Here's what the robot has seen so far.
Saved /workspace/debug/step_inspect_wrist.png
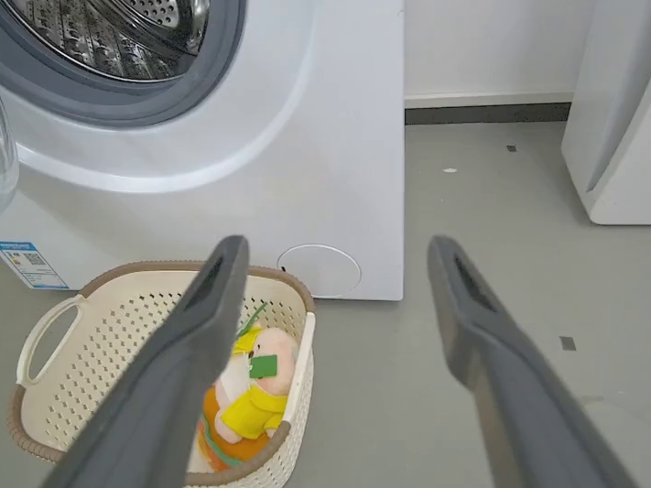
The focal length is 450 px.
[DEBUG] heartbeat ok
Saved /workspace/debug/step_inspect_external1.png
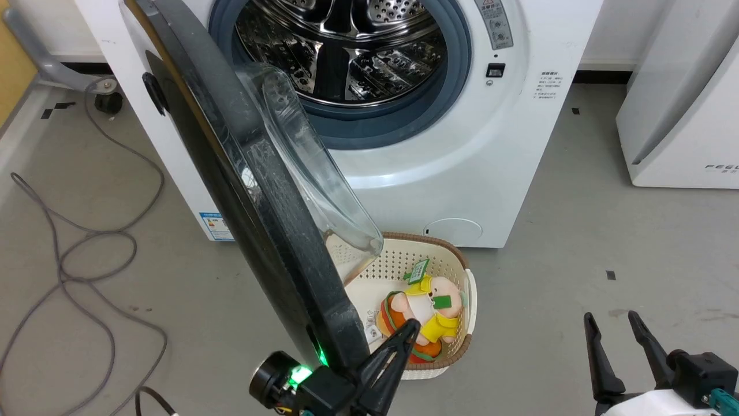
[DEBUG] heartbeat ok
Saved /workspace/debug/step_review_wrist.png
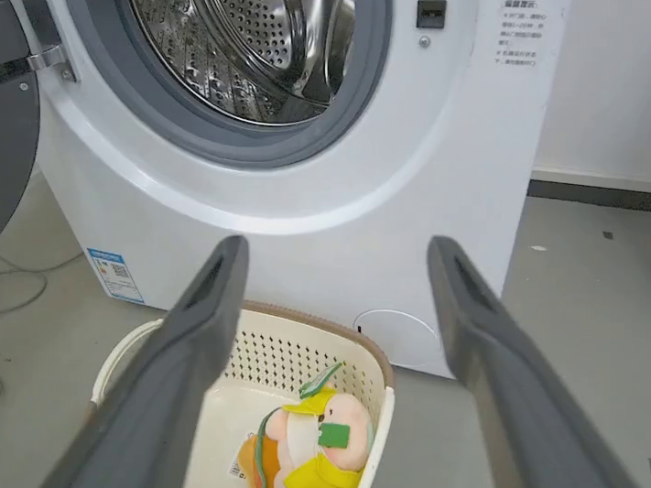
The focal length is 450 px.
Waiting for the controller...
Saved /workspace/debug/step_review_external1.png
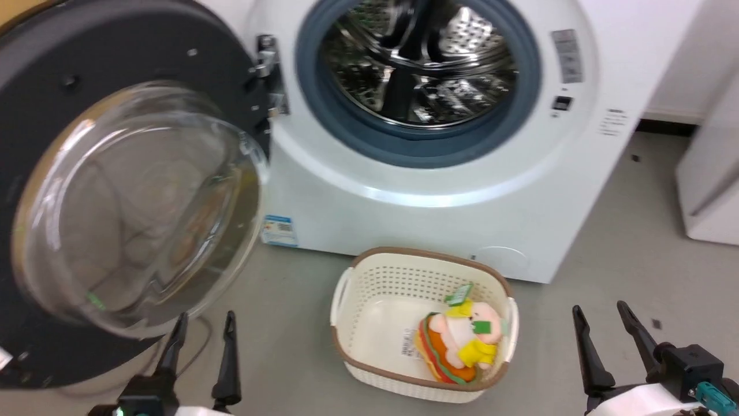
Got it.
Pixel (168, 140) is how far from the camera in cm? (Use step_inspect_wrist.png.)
50.5 cm
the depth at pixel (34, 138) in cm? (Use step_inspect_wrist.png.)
52.8 cm
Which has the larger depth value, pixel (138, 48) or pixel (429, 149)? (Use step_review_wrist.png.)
pixel (138, 48)
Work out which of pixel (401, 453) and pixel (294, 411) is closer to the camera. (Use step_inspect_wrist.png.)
pixel (294, 411)
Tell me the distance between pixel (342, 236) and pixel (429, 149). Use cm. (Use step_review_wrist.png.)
14.4 cm
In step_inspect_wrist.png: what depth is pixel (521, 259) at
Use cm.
70.2 cm
